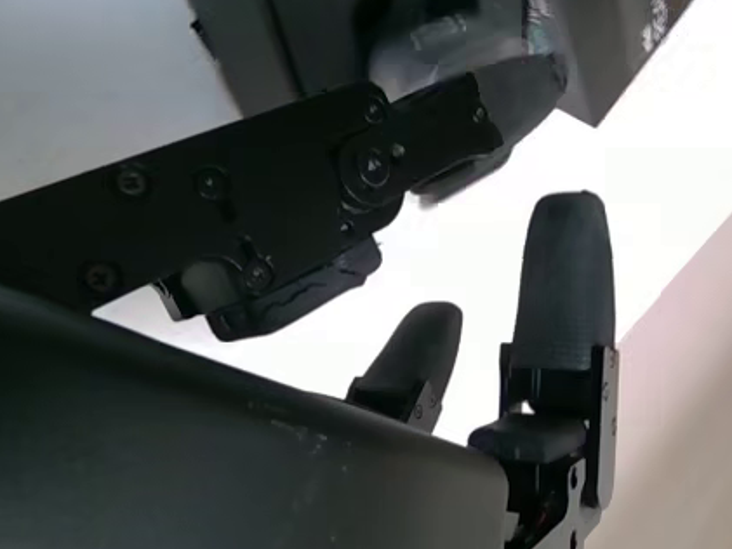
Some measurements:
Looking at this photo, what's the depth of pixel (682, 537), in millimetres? 752
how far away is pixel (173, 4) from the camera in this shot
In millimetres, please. 171
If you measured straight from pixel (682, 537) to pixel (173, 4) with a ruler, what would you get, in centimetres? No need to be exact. 81
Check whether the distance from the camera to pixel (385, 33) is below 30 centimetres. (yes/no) Yes.
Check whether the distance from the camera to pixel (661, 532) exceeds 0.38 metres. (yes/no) Yes.
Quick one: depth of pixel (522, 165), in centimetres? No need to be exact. 34
